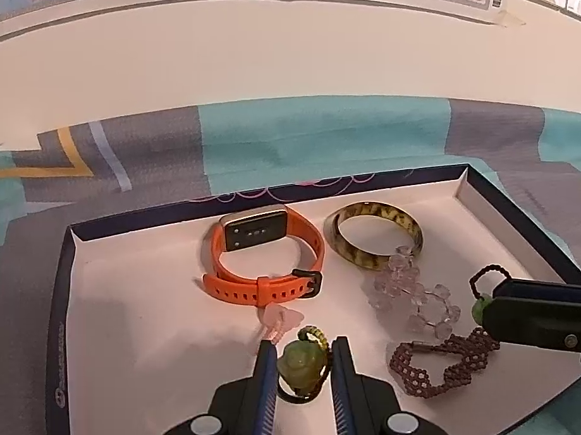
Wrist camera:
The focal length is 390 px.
In terms of distance from the viewer, the green stone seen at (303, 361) is, compared with the orange watch, closer.
The vertical direction in the picture that takes the green stone to the orange watch is up.
